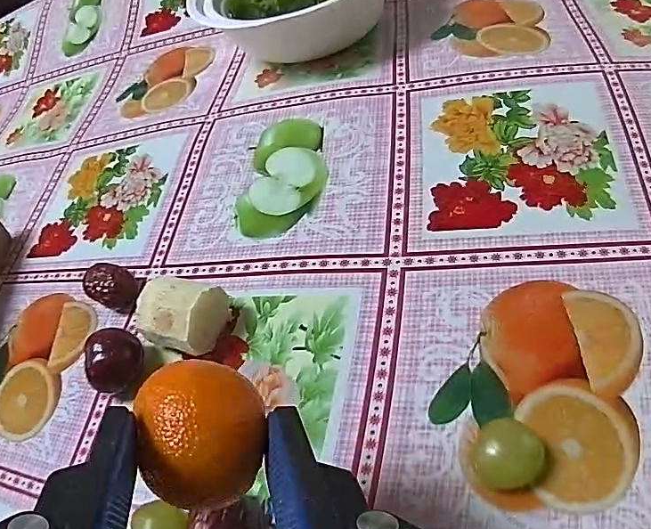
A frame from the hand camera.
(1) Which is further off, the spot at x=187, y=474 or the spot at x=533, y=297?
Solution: The spot at x=533, y=297.
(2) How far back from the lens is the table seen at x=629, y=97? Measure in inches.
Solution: Approximately 9.9 inches.
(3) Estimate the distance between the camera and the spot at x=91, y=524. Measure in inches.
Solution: It's roughly 2.9 inches from the lens.
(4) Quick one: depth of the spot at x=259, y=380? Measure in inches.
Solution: 8.5 inches or so.
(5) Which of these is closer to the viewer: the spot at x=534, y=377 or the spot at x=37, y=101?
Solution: Closer: the spot at x=534, y=377
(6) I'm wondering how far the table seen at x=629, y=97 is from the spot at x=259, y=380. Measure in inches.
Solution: I get 9.4 inches.
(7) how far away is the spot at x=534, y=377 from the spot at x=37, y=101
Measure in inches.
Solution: Around 18.8 inches.
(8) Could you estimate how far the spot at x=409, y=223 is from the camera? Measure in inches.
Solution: I'd estimate 9.7 inches.
